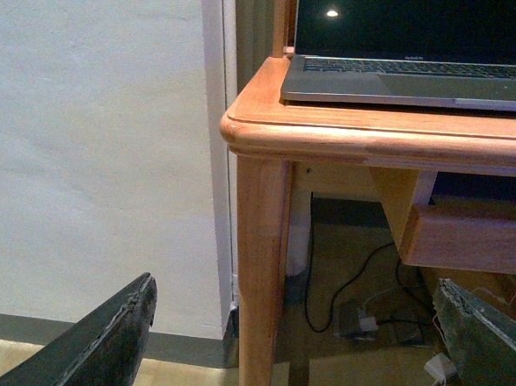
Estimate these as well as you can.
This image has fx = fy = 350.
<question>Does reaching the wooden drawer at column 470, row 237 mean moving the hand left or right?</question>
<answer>Compared with the jaws, the wooden drawer at column 470, row 237 is off to the right.</answer>
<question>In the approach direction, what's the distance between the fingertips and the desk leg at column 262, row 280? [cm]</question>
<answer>To be level with the desk leg at column 262, row 280, the gripper must still advance 18.8 cm.</answer>
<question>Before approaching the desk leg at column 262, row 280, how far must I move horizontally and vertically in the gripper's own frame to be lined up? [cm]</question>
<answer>Aligning the claw with the desk leg at column 262, row 280 in the gripper frame takes 0.9 cm to the left and 15.7 cm down.</answer>
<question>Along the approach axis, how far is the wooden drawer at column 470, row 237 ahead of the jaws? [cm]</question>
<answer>Only counting the approach direction, the wooden drawer at column 470, row 237 is forward of the fingertip plane by 14.4 cm.</answer>
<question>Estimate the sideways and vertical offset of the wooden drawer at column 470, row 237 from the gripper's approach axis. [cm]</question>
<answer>Aligning the claw with the wooden drawer at column 470, row 237 in gripper coordinates takes 15.0 cm to the right and 7.8 cm down.</answer>
